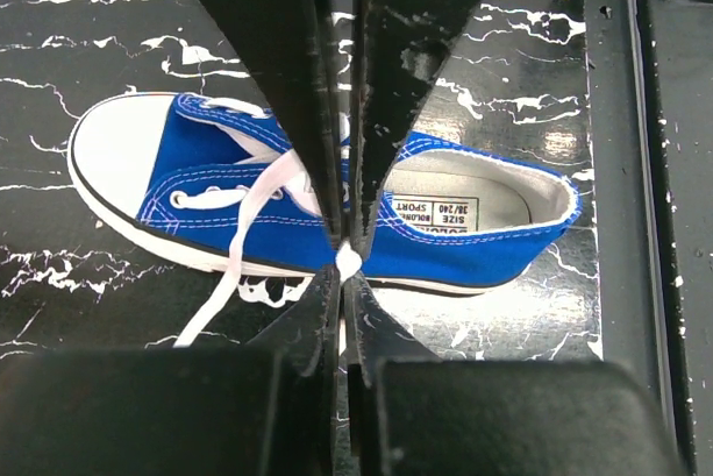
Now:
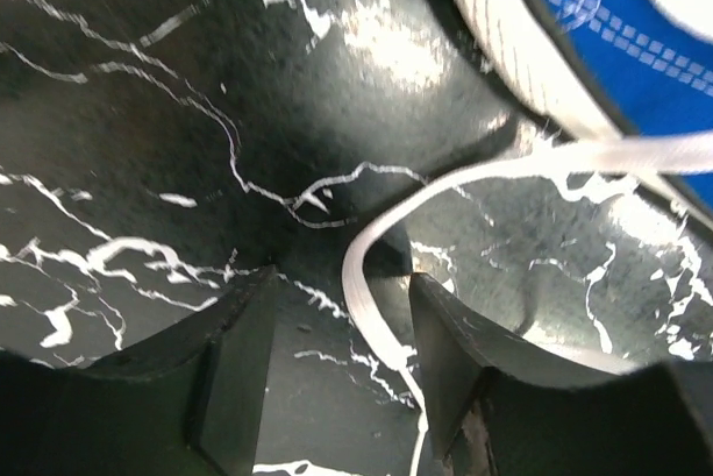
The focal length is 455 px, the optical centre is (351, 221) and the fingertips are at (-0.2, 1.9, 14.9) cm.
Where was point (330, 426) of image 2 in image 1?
out of view
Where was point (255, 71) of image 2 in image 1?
[74, 324]
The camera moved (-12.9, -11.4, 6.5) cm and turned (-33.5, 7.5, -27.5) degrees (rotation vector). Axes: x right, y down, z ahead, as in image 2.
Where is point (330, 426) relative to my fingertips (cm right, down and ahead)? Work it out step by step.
In image 1: out of view, so can't triangulate
Estimated depth: about 17.8 cm
Right of the camera = (x - centre x) * depth / focal length = (330 - 351) * 17.8 / 455 = -0.8 cm
Down from the camera = (y - centre y) * depth / focal length = (426 - 221) * 17.8 / 455 = 8.0 cm
Offset = (right, down, depth) - fingertips = (-0.8, 8.0, 17.8) - (-0.2, 1.9, 14.9) = (-0.6, 6.1, 2.9) cm
Would the fingertips close on that exact spot? no
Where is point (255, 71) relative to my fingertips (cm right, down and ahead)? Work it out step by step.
In image 1: (74, 324)
Lens distortion: small
With the camera's turn undone = (74, 324) rotated by (33.5, -7.5, 27.5) degrees = (-12, -146)
Disparity in x = -12 - 255 = -267 px
Pixels from centre = -12 - 351 = -363 px
Depth = (focal length * move right - pixels from centre * move ahead) / disparity = (455 * (-12.9) - (-363) * 6.5) / (-267) = (-5869.5 - (-2359.5)) / (-267) = -3510 / (-267) = 13.1 cm
Right of the camera = (x - centre x) * depth / focal length = (255 - 351) * 13.1 / 455 = -2.8 cm
Down from the camera = (y - centre y) * depth / focal length = (71 - 221) * 13.1 / 455 = -4.3 cm
Offset = (right, down, depth) - fingertips = (-2.8, -4.3, 13.1) - (-0.2, 1.9, 14.9) = (-2.6, -6.2, -1.8) cm
Would the fingertips close on that exact spot? no
